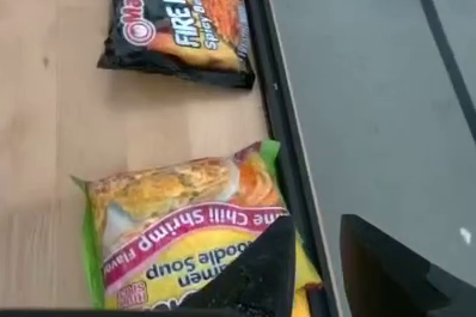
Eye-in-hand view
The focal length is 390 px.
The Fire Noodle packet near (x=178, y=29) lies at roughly 30 cm from the camera.
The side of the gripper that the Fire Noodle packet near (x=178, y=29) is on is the left.
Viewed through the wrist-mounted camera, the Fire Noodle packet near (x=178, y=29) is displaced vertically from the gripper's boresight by 5 cm up.
